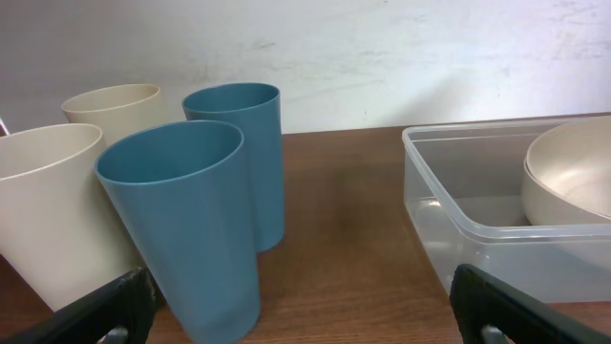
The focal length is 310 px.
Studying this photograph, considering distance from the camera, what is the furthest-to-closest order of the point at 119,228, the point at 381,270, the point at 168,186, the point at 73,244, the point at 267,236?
the point at 267,236 > the point at 381,270 > the point at 119,228 > the point at 73,244 > the point at 168,186

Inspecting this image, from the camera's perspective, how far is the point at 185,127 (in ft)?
0.819

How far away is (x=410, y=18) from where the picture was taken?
0.545 m

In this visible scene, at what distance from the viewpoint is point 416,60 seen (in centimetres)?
58.1

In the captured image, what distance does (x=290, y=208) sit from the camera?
0.411 metres

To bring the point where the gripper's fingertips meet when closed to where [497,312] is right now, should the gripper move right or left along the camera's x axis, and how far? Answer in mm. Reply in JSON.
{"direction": "right", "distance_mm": 47}

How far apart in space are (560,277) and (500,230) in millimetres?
83

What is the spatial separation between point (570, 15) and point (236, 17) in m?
0.594

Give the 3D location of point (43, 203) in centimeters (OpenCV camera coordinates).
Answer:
(-17.7, 2.0, 20.6)

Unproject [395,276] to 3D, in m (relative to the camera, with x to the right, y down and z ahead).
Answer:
(0.088, 0.103, 0.305)

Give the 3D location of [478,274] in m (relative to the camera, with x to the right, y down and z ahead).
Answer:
(0.047, 0.028, 0.084)

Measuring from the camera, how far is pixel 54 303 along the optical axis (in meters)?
0.252

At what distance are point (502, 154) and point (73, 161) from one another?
0.433 metres

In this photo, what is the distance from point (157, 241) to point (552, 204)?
34.1cm

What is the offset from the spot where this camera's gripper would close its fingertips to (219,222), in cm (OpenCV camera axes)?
(-5.3, -0.3, 9.7)

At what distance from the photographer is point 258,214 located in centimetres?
31.7

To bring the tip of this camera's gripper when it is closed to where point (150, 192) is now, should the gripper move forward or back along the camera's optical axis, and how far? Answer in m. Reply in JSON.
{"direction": "forward", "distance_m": 0.072}

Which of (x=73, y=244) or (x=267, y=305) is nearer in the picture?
(x=73, y=244)

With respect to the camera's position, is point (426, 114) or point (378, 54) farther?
point (426, 114)

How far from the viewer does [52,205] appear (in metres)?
0.210

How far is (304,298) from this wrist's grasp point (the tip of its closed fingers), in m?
0.213

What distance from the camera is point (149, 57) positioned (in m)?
0.567

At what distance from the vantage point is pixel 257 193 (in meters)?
0.302

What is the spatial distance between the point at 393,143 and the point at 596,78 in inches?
17.15

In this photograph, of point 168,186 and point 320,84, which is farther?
point 320,84

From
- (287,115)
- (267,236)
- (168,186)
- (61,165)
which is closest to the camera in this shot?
(168,186)

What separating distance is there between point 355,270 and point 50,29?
0.653 meters
